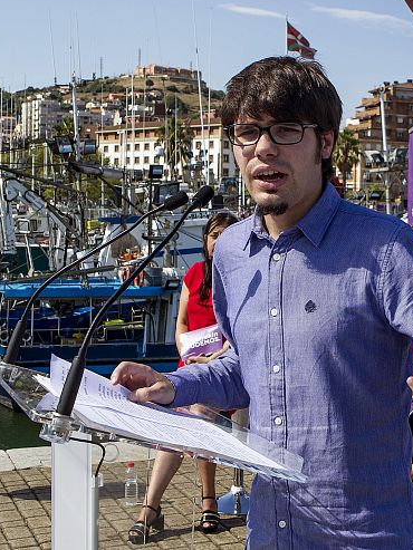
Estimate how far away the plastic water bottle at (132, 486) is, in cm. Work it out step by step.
Endpoints: (131, 461), (131, 506)
Physical size ~ 12.6 cm
Apparent size = 506 - 461 = 45 px
Focal length ~ 940 px
Distance = focal length * physical size / apparent size = 940 * 12.6 / 45 = 263.2 cm
